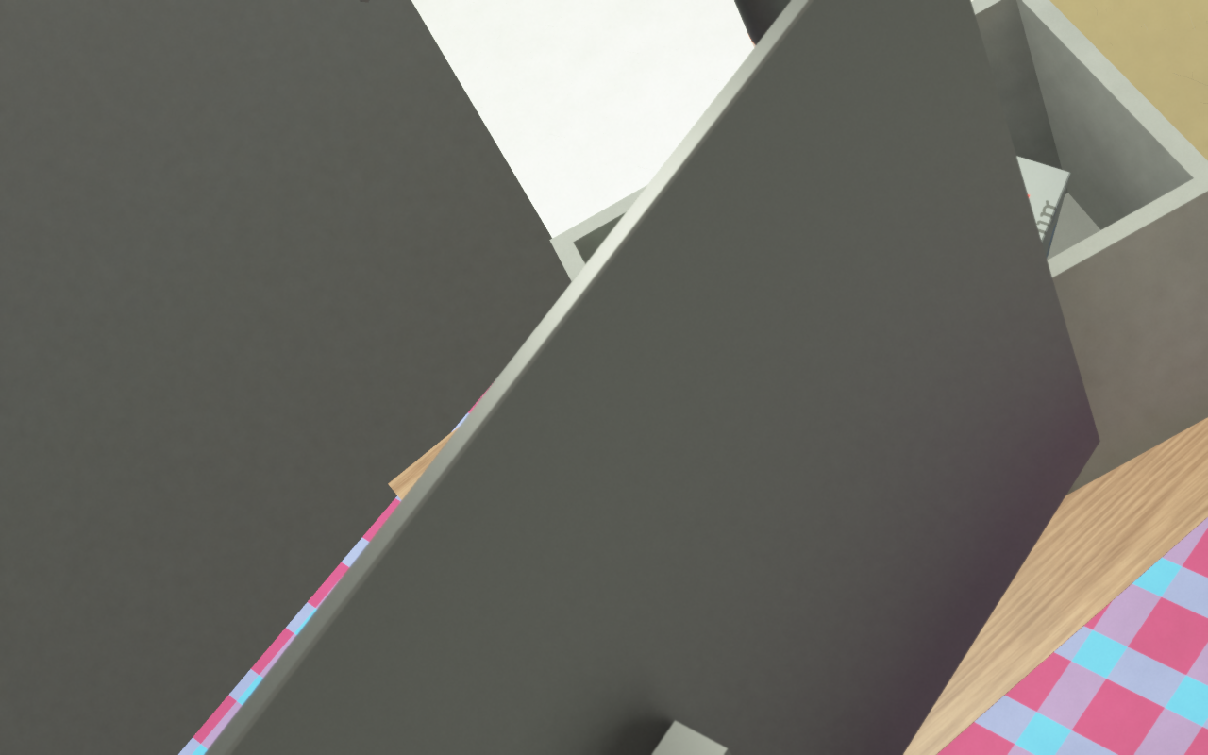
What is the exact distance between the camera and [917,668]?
0.834 m

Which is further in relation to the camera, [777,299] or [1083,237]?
[1083,237]

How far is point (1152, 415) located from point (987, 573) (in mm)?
190

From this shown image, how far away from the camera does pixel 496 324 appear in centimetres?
167.0

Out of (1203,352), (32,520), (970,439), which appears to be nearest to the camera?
(970,439)

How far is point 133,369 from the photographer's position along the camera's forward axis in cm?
139.8

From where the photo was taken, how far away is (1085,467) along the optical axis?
100.2 cm

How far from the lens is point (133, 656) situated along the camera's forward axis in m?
1.495

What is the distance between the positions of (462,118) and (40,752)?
0.615 meters

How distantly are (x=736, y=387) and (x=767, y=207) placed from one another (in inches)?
2.58

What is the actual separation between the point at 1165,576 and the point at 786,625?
1.044ft

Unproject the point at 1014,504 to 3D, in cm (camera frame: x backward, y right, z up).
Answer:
(-85.8, 19.0, -5.9)

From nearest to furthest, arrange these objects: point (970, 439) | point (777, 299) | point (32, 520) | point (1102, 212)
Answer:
point (777, 299)
point (970, 439)
point (1102, 212)
point (32, 520)

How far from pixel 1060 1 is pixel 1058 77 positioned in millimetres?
505

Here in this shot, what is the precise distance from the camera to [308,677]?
0.534 m

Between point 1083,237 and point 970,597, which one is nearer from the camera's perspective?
point 970,597

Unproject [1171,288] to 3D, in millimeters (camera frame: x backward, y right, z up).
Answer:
(-925, 284, 45)

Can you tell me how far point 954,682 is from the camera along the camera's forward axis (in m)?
0.970

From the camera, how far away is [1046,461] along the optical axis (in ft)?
2.855

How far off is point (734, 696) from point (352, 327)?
34.68 inches

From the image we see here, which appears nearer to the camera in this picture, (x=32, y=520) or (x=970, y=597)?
(x=970, y=597)

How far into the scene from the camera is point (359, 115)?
4.827 feet

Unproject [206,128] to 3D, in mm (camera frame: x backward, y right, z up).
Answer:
(-1371, -295, 184)
